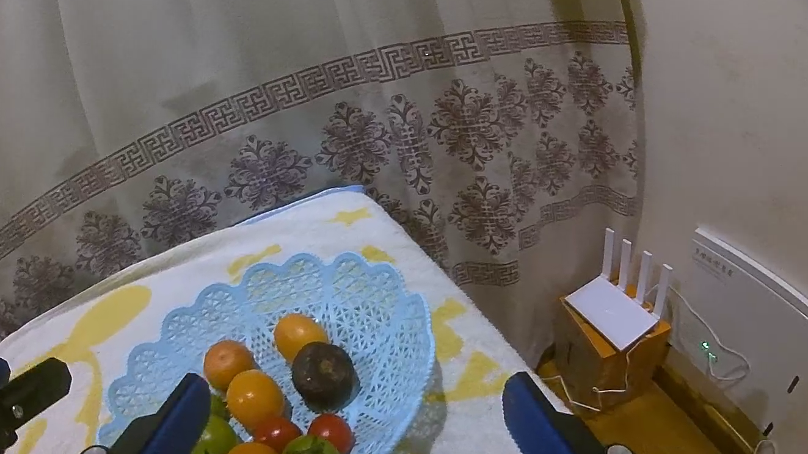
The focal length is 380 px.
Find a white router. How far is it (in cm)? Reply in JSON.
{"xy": [617, 315], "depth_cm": 73.5}
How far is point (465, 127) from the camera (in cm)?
53.3
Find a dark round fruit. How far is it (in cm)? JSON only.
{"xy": [325, 376], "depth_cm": 21.8}
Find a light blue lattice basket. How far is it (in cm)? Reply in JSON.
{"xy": [365, 307], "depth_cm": 25.8}
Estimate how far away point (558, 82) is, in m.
0.626
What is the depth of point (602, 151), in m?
0.700
